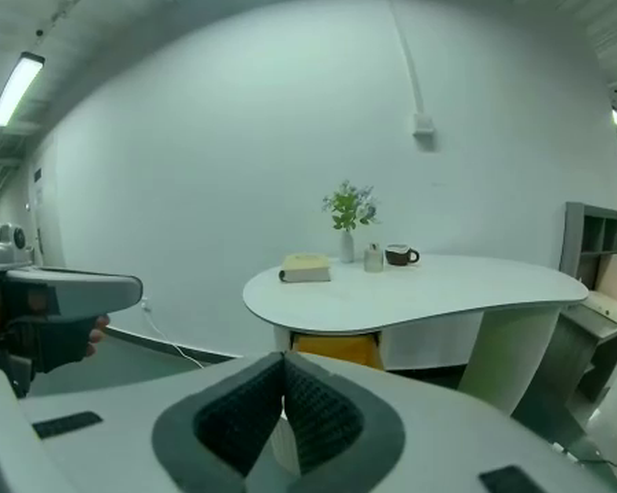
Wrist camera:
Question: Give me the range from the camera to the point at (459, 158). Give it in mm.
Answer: Roughly 848 millimeters from the viewpoint.

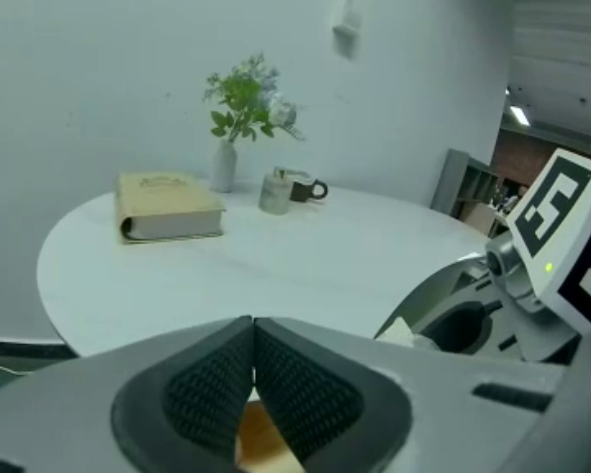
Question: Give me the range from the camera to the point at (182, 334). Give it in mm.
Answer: Roughly 88 millimeters from the viewpoint.

